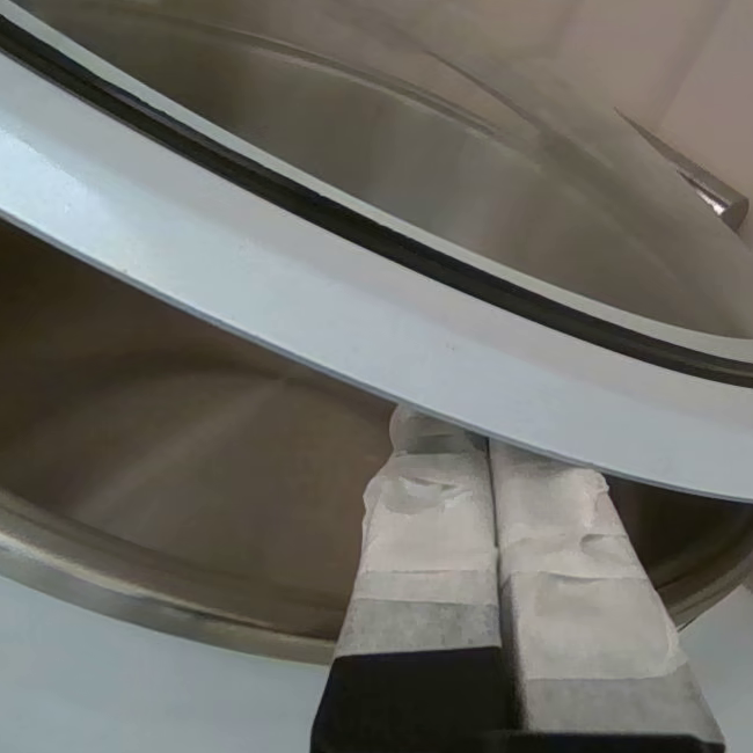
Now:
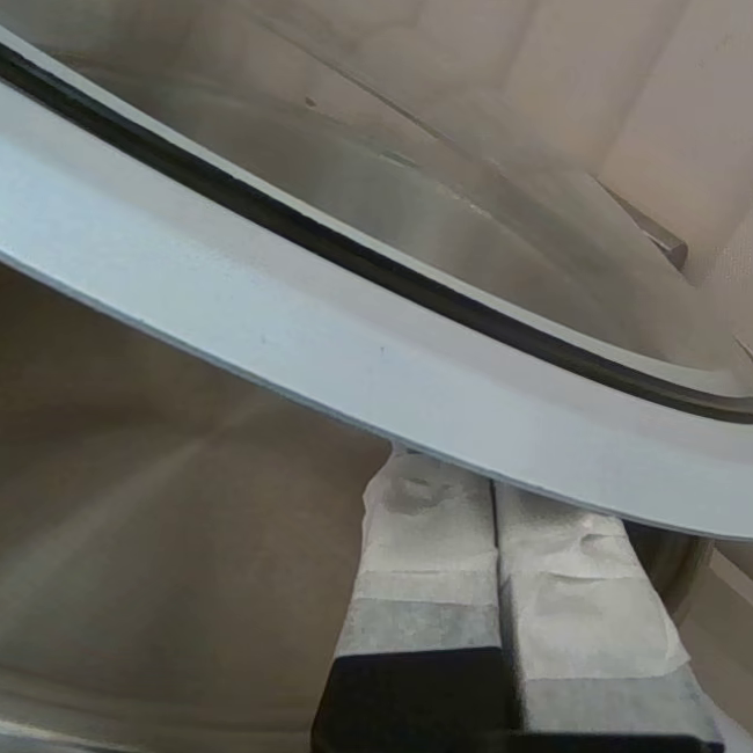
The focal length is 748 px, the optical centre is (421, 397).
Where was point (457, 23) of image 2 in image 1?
out of view
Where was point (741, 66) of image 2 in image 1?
out of view
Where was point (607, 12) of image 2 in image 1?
out of view
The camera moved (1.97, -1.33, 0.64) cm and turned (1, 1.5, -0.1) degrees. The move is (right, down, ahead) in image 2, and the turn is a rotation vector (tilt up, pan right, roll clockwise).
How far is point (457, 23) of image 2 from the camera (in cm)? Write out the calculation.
In image 1: out of view, so can't triangulate
Depth ~ 41.5 cm
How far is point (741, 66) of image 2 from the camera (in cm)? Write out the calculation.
In image 1: out of view, so can't triangulate
Depth ~ 33.3 cm
